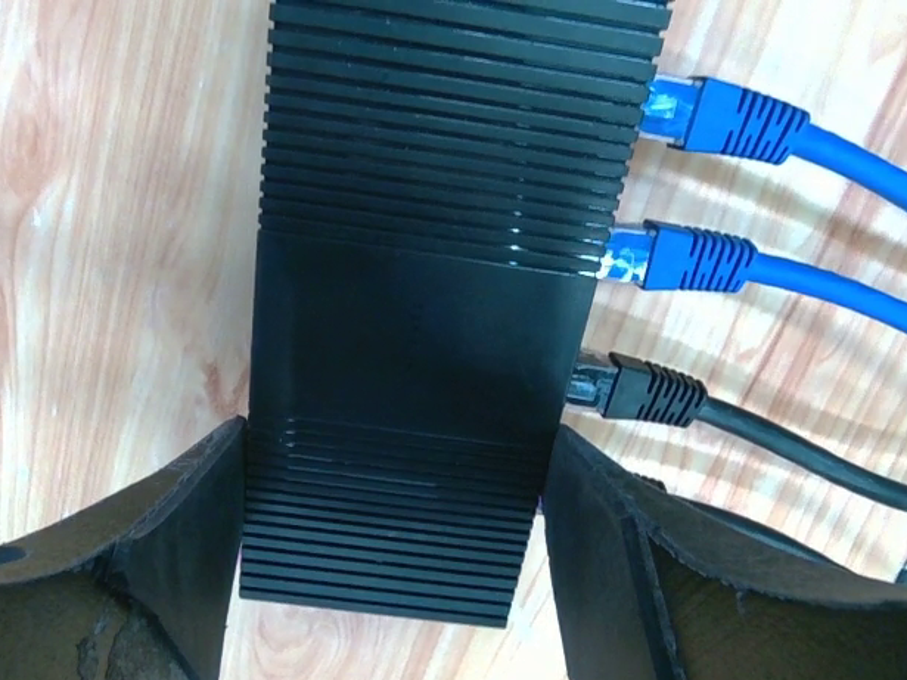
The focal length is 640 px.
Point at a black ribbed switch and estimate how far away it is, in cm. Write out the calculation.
Position in the image: (415, 297)
Edge pixels: (254, 294), (588, 314)
Apparent size = sqrt((588 - 254)**2 + (314 - 294)**2) = 335 px
Real size ~ 6.4 cm
Distance from the camera = focal length * real size / apparent size = 640 * 6.4 / 335 = 12.2 cm
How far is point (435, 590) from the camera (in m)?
0.148
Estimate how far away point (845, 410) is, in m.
0.173
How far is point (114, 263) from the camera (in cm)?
15.8
